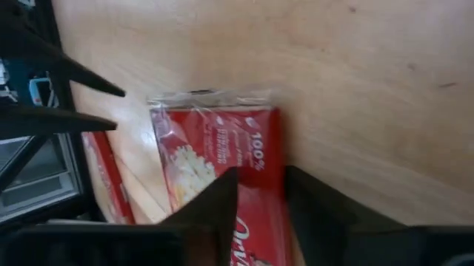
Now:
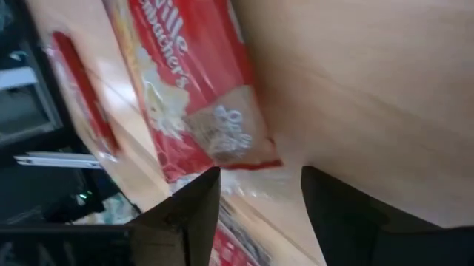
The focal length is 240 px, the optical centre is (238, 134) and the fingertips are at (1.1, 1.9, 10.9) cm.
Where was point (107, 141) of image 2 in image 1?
[125, 220]
